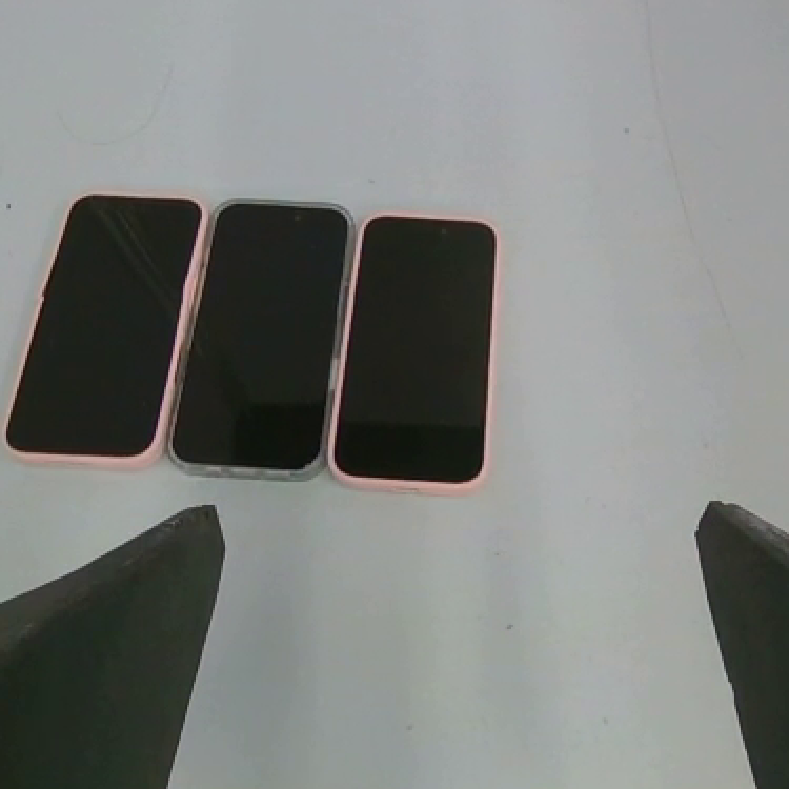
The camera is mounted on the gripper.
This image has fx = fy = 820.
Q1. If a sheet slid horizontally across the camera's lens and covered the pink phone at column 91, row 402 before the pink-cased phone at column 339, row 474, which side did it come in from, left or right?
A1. left

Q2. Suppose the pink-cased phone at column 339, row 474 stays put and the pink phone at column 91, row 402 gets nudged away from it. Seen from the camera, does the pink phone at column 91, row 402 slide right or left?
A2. left

